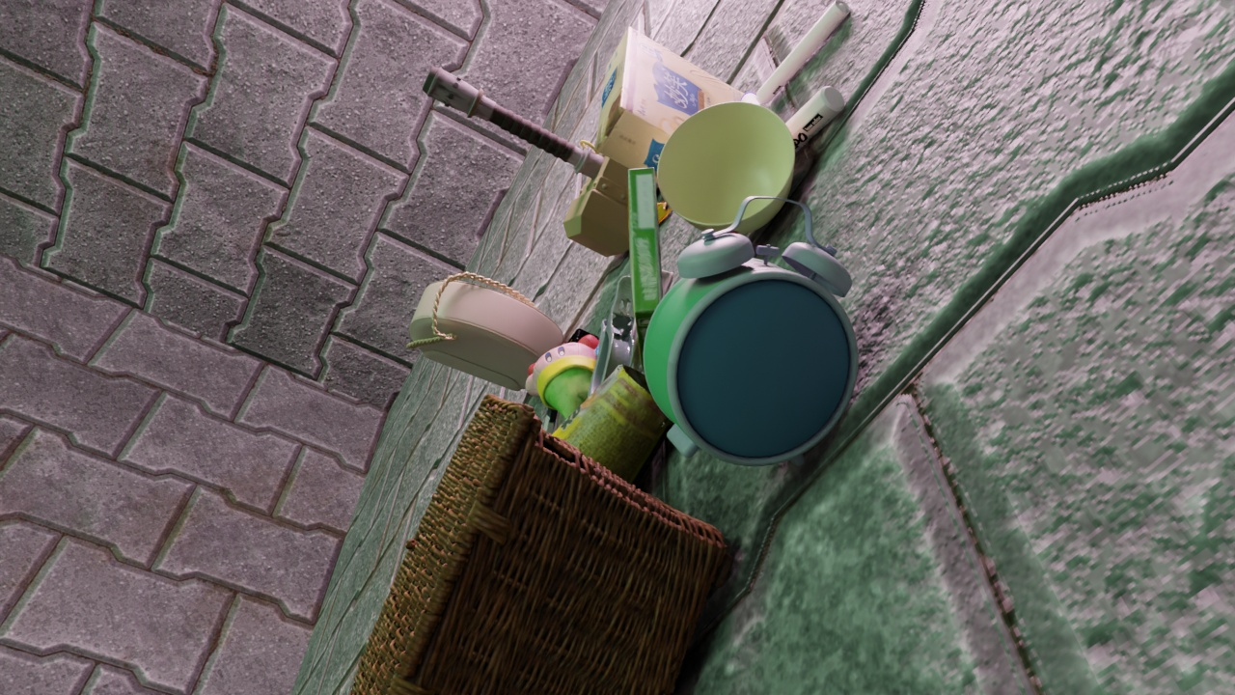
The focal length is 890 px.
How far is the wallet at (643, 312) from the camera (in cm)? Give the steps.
Edge pixels: (644, 261), (644, 371)
Real span: about 11.6 cm
Span in the image = 371 - 261 = 110 px
Depth = focal length * real span / span in the image = 890 * 11.6 / 110 = 93.9 cm
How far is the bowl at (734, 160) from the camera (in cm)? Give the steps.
Edge pixels: (656, 168), (793, 168)
Real span: about 12.0 cm
Span in the image = 793 - 656 = 137 px
Depth = focal length * real span / span in the image = 890 * 12.0 / 137 = 78.0 cm
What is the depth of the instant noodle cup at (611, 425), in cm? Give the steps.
Edge pixels: (634, 372), (580, 451)
Real span: about 8.5 cm
Span in the image = sqrt((634 - 580)^2 + (451 - 372)^2) = 96 px
Depth = focal length * real span / span in the image = 890 * 8.5 / 96 = 78.8 cm
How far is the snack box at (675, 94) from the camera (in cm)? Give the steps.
Edge pixels: (625, 33), (740, 100)
Real span: about 13.7 cm
Span in the image = sqrt((740 - 625)^2 + (100 - 33)^2) = 133 px
Depth = focal length * real span / span in the image = 890 * 13.7 / 133 = 91.7 cm
